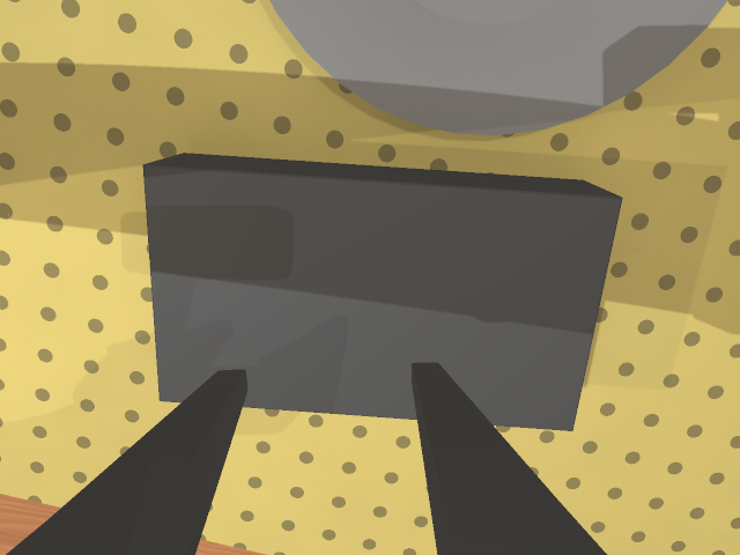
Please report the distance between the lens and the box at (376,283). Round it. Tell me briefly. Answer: 24 centimetres.
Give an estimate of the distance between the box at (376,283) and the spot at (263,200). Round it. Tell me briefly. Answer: Looks like 6 centimetres.
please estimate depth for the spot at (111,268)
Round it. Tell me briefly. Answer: 30 centimetres from the camera.
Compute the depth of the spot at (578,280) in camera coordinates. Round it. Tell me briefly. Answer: Maybe 24 centimetres.
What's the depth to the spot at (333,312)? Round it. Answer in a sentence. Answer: Its depth is about 25 centimetres.
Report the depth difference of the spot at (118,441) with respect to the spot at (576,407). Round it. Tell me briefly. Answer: Something like 8 centimetres.
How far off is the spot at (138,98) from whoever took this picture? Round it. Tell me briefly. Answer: Estimated at 27 centimetres.
